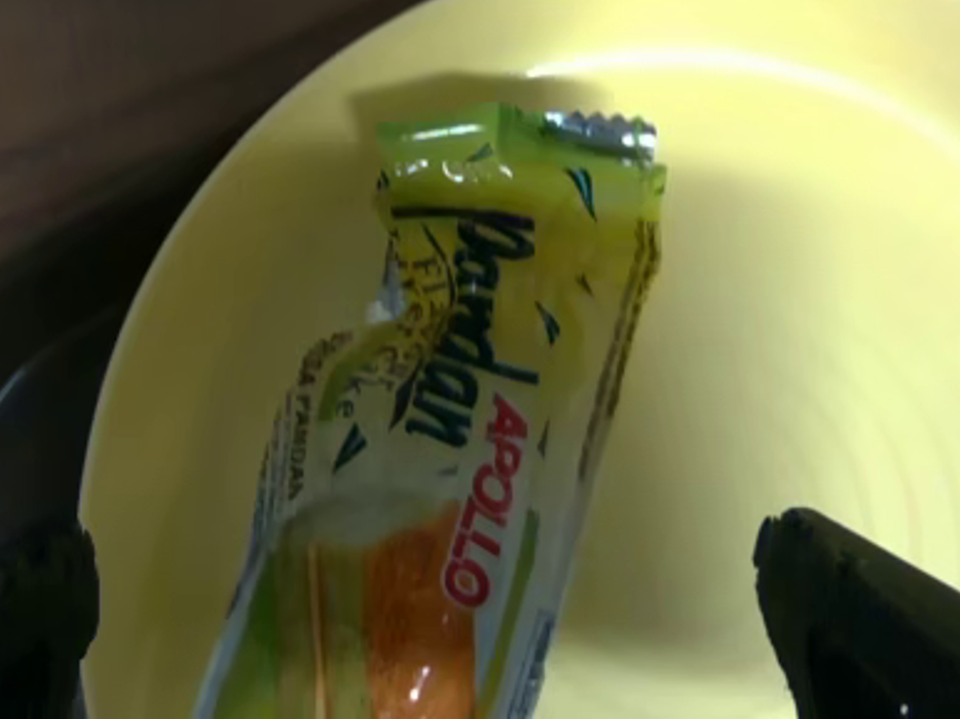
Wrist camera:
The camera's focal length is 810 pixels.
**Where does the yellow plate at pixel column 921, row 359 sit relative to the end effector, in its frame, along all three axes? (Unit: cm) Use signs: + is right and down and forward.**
(+8.2, -0.2, +4.1)

